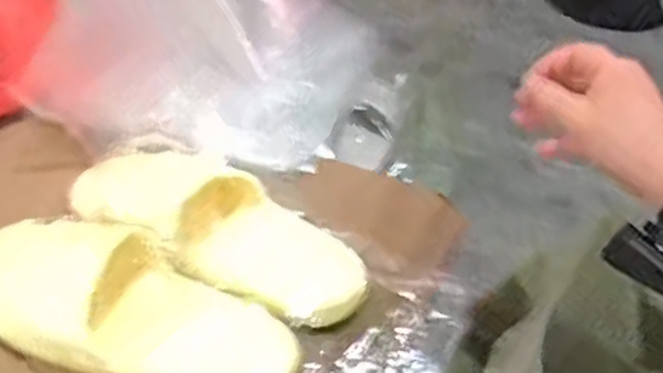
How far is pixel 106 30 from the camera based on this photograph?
0.750 meters

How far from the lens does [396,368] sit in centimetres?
54.7

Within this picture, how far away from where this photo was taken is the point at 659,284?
473 mm

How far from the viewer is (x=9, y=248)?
599mm

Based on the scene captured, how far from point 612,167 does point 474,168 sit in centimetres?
110.9

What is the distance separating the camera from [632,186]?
472 mm

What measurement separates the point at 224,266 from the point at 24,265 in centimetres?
14.9

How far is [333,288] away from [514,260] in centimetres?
101.0

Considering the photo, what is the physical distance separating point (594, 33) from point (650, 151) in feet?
5.484

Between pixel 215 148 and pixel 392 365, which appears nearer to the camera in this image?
pixel 392 365

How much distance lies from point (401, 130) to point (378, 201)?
550 millimetres

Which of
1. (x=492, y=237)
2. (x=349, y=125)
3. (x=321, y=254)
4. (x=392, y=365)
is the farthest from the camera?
(x=492, y=237)

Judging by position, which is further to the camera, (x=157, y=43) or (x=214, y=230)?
(x=157, y=43)

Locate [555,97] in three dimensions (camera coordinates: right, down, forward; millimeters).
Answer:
(151, -60, 496)

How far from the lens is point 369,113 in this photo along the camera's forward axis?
1.203m

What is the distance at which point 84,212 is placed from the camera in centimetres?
62.4

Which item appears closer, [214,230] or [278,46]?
[214,230]

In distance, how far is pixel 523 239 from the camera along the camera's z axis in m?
1.534

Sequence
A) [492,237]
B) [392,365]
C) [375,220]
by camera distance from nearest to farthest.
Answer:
[392,365] → [375,220] → [492,237]

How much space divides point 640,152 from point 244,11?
0.397 m

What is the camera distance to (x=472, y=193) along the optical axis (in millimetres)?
1560

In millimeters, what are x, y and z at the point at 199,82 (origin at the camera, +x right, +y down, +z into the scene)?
(-116, -93, 681)

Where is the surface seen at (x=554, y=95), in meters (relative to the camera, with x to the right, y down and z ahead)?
(0.150, -0.061, 0.497)
